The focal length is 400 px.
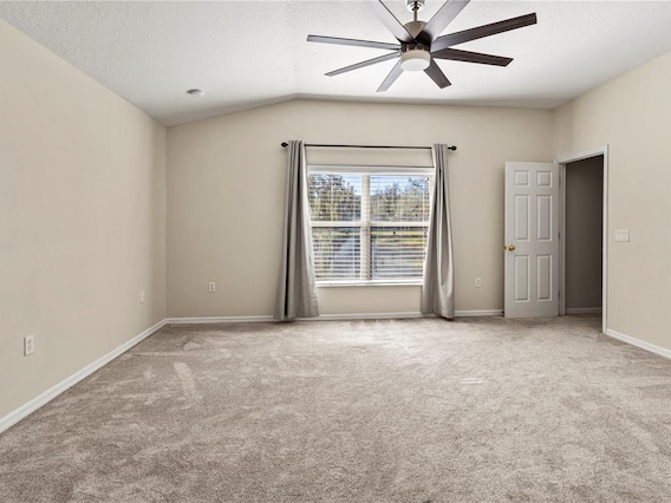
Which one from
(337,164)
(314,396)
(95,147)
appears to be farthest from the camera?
(337,164)

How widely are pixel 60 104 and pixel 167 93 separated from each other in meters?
1.22

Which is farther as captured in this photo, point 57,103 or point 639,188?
point 639,188

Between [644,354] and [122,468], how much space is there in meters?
4.15

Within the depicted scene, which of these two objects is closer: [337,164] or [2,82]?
[2,82]

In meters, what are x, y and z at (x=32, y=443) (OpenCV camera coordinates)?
(-1.60, 1.02, 2.17)

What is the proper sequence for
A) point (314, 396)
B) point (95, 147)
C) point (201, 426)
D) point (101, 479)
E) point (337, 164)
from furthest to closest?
1. point (337, 164)
2. point (95, 147)
3. point (314, 396)
4. point (201, 426)
5. point (101, 479)

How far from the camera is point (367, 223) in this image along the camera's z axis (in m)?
5.22

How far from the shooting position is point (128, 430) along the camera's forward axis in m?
2.29

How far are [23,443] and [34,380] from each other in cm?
56

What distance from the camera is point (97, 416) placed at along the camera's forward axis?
2.49m

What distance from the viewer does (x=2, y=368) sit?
2356 millimetres

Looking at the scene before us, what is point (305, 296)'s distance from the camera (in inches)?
196

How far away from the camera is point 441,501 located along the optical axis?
1649 mm

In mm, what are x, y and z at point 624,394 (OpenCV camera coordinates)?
(1961, 974, 2682)

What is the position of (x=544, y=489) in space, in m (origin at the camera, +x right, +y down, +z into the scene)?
(0.90, 1.02, 1.71)

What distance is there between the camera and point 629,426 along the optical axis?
7.33 feet

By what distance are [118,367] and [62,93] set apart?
2.15m

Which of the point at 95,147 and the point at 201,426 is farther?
the point at 95,147

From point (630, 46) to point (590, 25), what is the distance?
0.68 m

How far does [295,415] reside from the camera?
247 cm

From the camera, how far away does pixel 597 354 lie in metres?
3.58

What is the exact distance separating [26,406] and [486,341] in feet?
12.3
